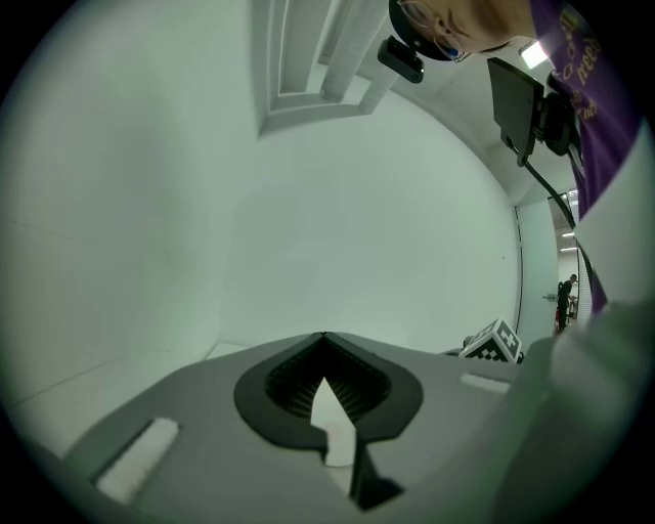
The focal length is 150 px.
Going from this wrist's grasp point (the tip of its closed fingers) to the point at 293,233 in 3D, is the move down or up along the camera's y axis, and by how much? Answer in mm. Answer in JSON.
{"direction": "up", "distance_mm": 150}

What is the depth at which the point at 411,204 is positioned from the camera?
69.3 centimetres

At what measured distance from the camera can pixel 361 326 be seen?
1.947 ft

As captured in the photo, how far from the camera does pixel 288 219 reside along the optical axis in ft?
1.778

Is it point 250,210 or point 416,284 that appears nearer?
point 250,210

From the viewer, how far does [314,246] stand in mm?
562

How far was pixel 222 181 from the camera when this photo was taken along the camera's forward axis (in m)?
0.369

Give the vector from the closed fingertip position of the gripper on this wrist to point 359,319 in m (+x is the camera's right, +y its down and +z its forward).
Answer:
(0.121, 0.186, 0.482)

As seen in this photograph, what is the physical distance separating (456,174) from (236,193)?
4.578ft

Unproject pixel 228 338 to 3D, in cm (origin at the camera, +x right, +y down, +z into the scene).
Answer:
(-35.2, 27.8, 46.2)

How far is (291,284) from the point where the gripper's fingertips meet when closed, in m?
0.446

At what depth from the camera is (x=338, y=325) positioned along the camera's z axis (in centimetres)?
56.9

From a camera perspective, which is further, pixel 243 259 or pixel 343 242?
pixel 343 242

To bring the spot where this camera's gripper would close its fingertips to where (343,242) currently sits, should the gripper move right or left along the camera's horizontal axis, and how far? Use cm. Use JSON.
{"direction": "right", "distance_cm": 5.3}

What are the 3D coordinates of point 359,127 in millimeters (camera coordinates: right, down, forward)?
(169, -702, 656)

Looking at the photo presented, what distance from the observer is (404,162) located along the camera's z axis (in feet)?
2.328

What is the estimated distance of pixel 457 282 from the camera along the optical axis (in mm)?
763

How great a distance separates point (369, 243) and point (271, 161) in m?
0.520

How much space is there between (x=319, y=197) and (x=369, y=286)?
408 mm

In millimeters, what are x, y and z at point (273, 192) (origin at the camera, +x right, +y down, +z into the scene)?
(-201, -253, 533)

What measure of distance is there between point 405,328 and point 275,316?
1.895 ft

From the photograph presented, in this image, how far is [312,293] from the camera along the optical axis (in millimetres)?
551

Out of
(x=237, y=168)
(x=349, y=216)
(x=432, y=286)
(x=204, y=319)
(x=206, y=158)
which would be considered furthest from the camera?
(x=432, y=286)

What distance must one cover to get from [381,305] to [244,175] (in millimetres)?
759

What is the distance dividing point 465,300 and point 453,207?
60.2 centimetres

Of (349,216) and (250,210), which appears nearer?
(250,210)

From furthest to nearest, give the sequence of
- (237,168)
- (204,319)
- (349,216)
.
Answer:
(349,216)
(237,168)
(204,319)
